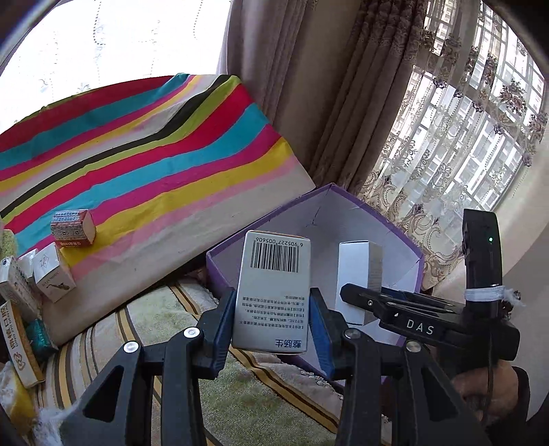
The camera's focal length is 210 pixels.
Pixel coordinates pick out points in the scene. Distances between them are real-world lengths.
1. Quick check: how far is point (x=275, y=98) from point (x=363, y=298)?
I'd say 66.6 cm.
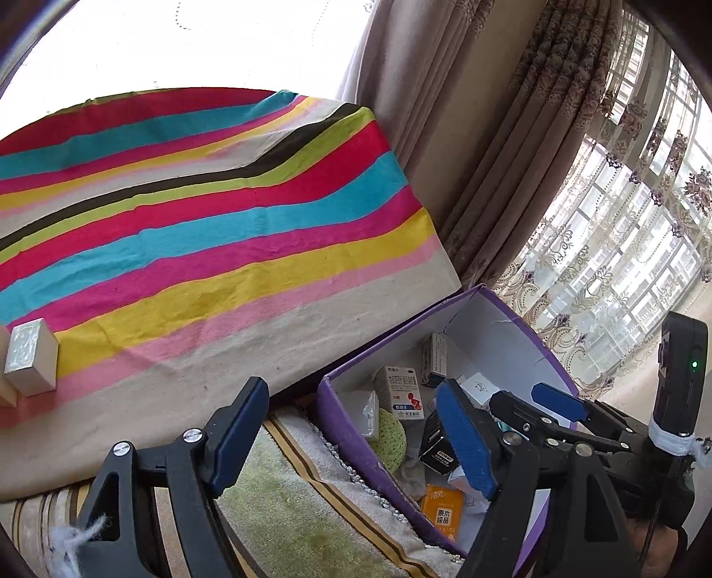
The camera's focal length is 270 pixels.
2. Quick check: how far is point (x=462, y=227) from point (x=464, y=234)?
I'd say 2.8 cm.
